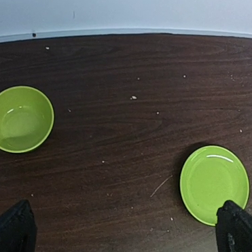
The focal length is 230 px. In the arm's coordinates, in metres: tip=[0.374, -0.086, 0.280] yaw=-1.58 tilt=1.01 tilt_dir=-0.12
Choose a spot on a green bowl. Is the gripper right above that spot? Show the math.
Green bowl: pixel (19, 119)
Where the gripper would land: (93, 225)
Gap right in the picture ~ -0.140 m
Gap up in the picture ~ 0.160 m
Picture right, in the arm's axes = (cos(yaw), sin(yaw)) = (cos(-1.58), sin(-1.58)) = (-0.009, -1.000)
Picture up, in the arm's axes = (-sin(yaw), cos(yaw)) = (1.000, -0.009)
Move = gap right * picture right + gap up * picture up = -0.140 * (-0.009, -1.000) + 0.160 * (1.000, -0.009) = (0.161, 0.139) m
Goal = tip + move = (0.374, -0.086) + (0.161, 0.139) = (0.535, 0.053) m
Length of the move = sqrt(0.161**2 + 0.139**2) = 0.213 m
Lined up (within 0.02 m)? 0.213 >= 0.02, so no
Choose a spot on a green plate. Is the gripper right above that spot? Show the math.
Green plate: pixel (214, 183)
Where the gripper would land: (93, 225)
Gap right in the picture ~ 0.217 m
Gap up in the picture ~ 0.072 m
Picture right, in the arm's axes = (cos(yaw), sin(yaw)) = (cos(-1.58), sin(-1.58)) = (-0.009, -1.000)
Picture up, in the arm's axes = (-sin(yaw), cos(yaw)) = (1.000, -0.009)
Move = gap right * picture right + gap up * picture up = 0.217 * (-0.009, -1.000) + 0.072 * (1.000, -0.009) = (0.070, -0.218) m
Goal = tip + move = (0.374, -0.086) + (0.070, -0.218) = (0.444, -0.304) m
Length of the move = sqrt(0.070**2 + (-0.218)**2) = 0.229 m
Lined up (within 0.02 m)? 0.229 >= 0.02, so no
